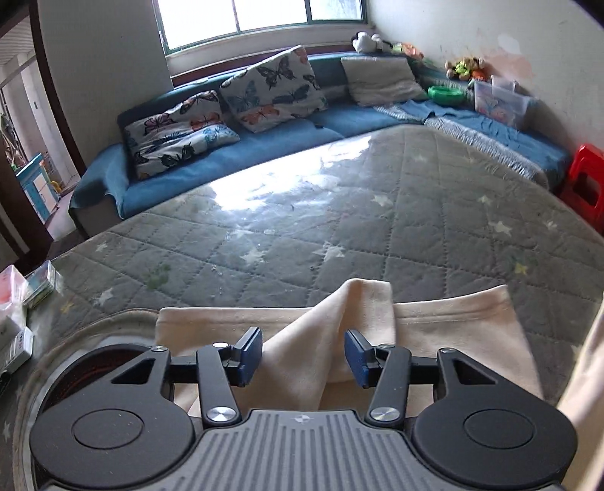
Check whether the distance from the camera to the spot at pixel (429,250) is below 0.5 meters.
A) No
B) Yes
B) Yes
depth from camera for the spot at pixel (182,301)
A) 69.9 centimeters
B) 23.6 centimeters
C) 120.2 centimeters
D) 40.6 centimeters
B) 23.6 centimeters
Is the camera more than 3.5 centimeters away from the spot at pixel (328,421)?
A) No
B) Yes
B) Yes
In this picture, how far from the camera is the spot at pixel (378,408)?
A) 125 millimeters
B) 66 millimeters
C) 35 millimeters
B) 66 millimeters
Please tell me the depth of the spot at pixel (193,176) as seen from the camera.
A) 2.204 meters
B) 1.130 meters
B) 1.130 meters
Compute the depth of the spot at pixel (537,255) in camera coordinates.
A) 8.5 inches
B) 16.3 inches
A) 8.5 inches
